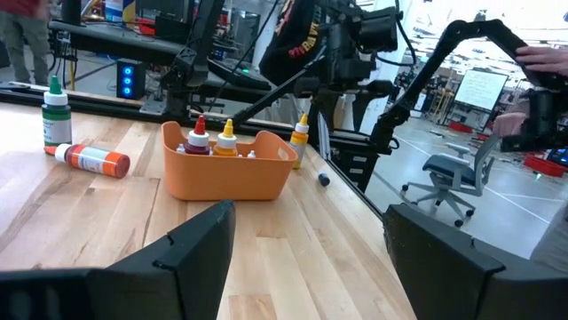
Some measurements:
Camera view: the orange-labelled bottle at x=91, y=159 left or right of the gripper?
Left.
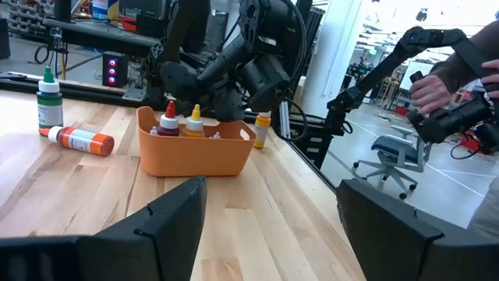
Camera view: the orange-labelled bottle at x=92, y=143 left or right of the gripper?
Left.
